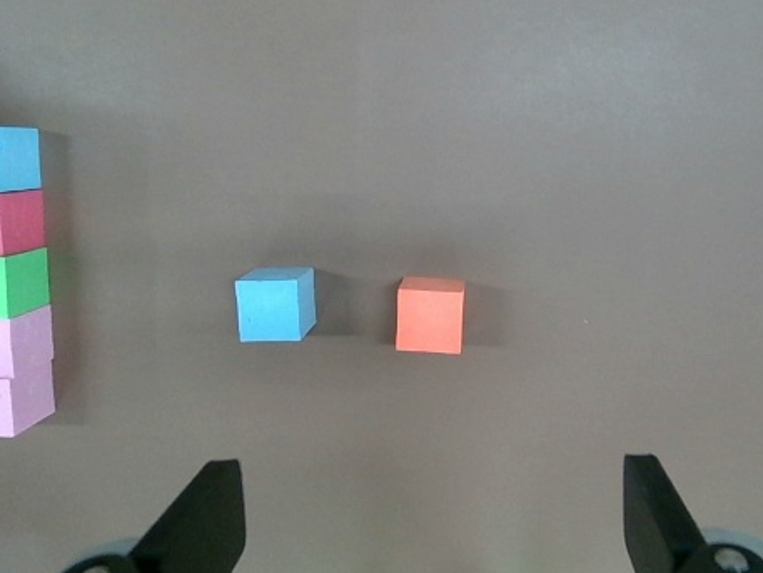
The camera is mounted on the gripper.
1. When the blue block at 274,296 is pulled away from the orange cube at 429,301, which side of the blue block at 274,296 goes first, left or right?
left
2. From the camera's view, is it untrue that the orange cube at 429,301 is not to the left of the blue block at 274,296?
no
